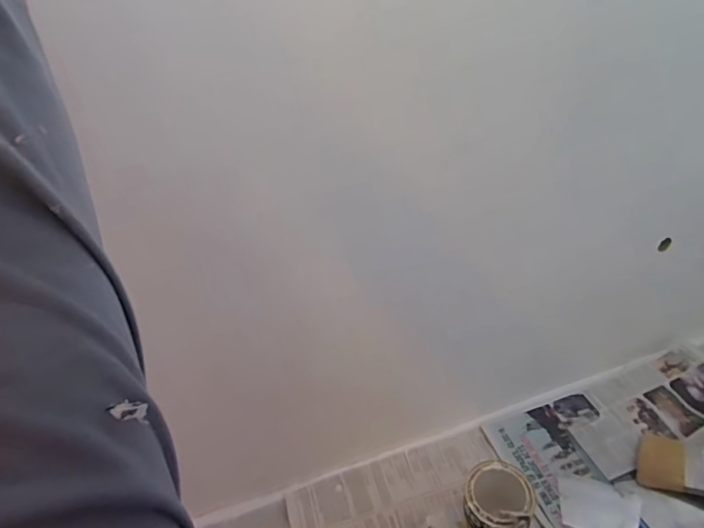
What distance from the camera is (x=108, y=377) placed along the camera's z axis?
185 mm

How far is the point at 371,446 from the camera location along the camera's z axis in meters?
0.884

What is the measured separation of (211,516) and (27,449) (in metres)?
0.762

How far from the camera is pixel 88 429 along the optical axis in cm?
17.0

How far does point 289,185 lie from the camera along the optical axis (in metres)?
0.801

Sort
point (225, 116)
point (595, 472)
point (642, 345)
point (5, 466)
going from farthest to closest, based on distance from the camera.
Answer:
point (642, 345) > point (595, 472) > point (225, 116) > point (5, 466)

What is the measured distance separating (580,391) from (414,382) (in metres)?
0.363

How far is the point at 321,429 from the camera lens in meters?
0.873

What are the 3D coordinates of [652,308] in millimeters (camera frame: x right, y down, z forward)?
(785, 116, 1111)

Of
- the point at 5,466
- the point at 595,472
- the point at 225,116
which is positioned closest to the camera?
the point at 5,466

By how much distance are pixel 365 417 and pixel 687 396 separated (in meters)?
0.657

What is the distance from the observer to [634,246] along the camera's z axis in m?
1.125

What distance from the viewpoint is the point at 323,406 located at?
0.878m

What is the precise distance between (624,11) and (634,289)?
69.4 cm

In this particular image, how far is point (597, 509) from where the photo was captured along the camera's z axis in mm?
730

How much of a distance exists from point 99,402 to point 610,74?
1.311m

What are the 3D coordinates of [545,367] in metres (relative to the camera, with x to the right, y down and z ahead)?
(0.445, 0.237, 0.996)

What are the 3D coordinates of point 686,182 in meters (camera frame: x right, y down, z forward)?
(0.804, -0.195, 1.013)

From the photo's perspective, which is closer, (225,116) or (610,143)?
(225,116)

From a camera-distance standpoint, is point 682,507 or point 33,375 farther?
point 682,507

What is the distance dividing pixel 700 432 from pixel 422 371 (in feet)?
1.765

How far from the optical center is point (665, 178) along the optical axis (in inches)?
41.17

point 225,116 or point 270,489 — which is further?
point 270,489
